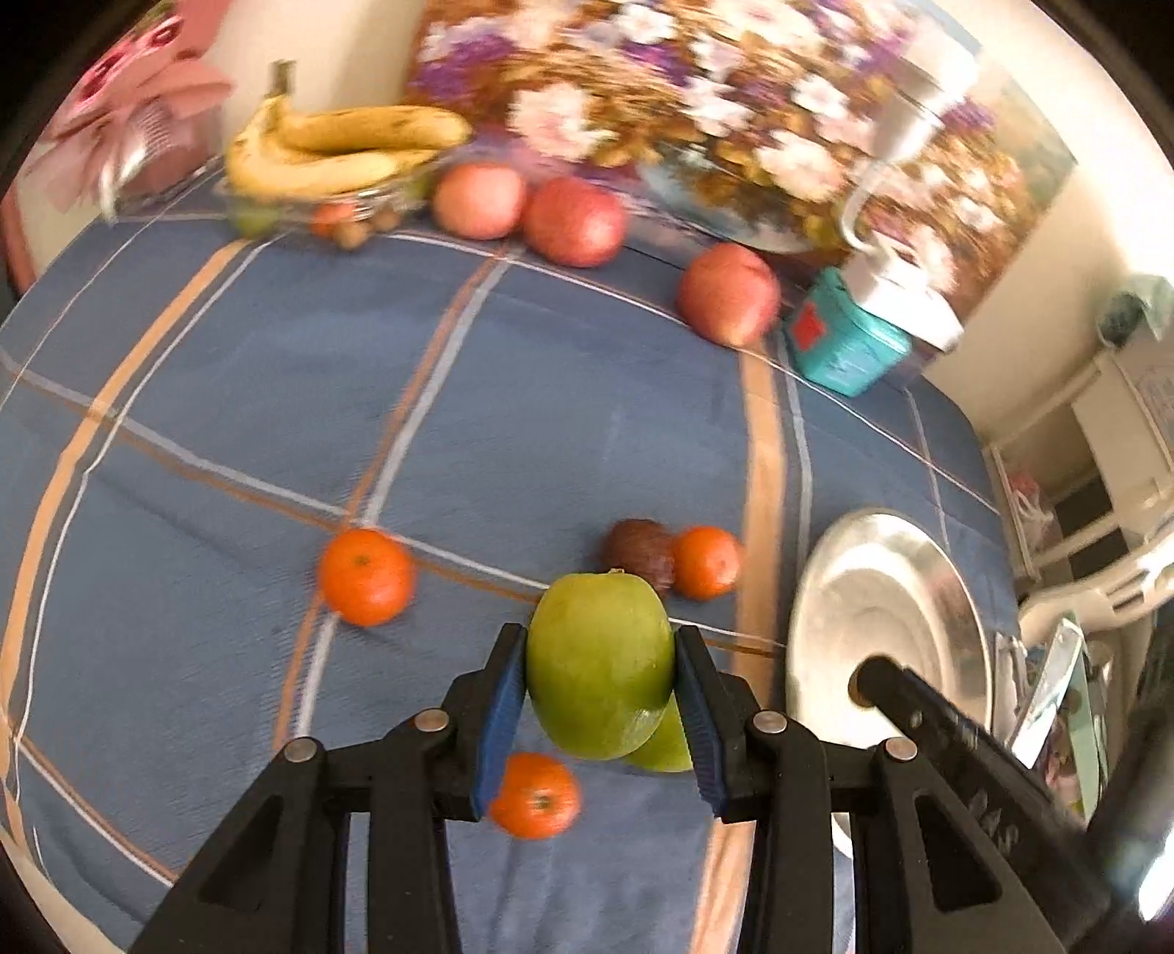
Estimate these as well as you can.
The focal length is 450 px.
In reality, the green fruit at (601, 637) is 3.6cm wide.
The steel bowl at (878, 588) appears at a camera distance of 26.7cm.
From the viewpoint of this photo, the green fruit at (601, 637) is 10.0cm away.
